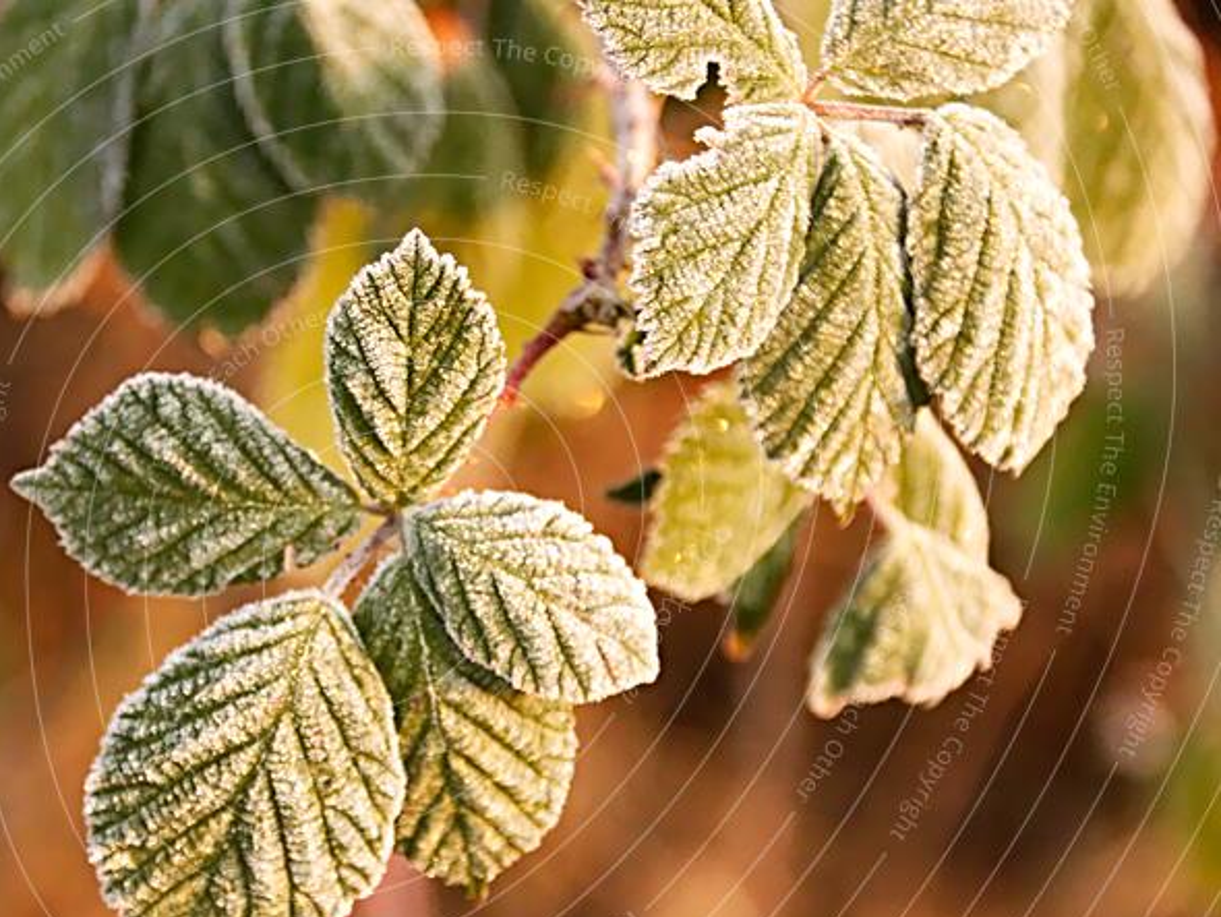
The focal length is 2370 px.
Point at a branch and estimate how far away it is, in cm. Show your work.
Position in the image: (613, 239)
Edges: (505, 408), (650, 94)
Apparent size = sqrt((650 - 505)^2 + (408 - 94)^2) = 346 px
Real size: about 4.3 cm
Depth = focal length * real size / apparent size = 2370 * 4.3 / 346 = 29.5 cm
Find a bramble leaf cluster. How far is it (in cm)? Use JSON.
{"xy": [313, 673], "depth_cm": 26.8}
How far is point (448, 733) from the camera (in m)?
0.27
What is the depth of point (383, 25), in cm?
32.5
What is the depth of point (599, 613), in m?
0.27
